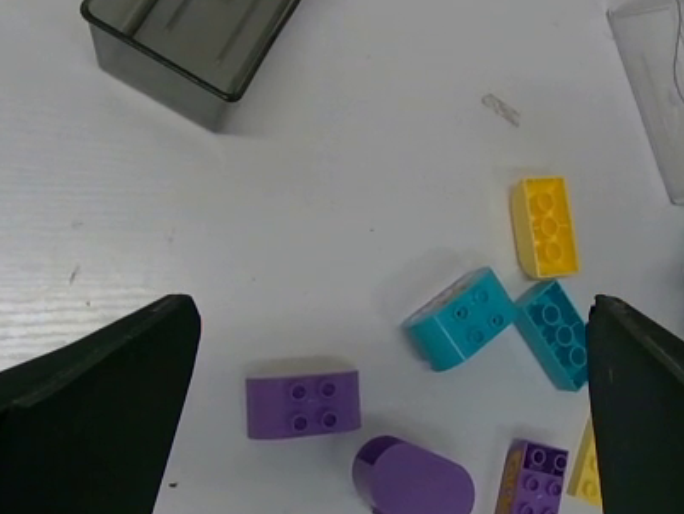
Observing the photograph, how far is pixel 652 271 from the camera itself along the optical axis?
0.456 meters

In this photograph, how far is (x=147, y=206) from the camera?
363mm

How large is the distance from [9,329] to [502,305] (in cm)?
25.5

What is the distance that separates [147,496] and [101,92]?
288 millimetres

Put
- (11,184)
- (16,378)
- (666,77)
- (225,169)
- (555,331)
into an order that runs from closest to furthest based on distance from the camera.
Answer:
(16,378) → (11,184) → (225,169) → (555,331) → (666,77)

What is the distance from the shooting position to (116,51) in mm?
327

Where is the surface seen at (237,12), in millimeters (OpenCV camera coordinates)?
(-60, -142, 390)

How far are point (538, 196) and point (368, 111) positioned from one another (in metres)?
0.119

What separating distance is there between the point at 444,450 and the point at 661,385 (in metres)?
0.313

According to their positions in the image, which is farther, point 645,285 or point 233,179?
point 645,285

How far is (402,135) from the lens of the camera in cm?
41.2

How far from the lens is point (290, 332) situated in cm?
37.7

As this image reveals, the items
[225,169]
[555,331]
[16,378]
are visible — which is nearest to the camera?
[16,378]

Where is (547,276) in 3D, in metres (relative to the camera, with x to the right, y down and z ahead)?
(0.126, 0.012, 0.403)

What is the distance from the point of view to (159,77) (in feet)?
1.099

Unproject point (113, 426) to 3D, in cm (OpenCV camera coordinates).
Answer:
(-3.6, 2.7, 10.9)

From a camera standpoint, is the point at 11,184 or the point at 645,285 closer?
the point at 11,184

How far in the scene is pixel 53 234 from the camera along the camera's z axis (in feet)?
1.142

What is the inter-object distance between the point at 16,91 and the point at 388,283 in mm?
223

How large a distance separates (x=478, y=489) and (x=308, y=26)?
0.297m

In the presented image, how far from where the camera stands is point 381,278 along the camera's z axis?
0.396m

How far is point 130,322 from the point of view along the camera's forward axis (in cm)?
12.7

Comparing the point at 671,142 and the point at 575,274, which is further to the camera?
the point at 671,142
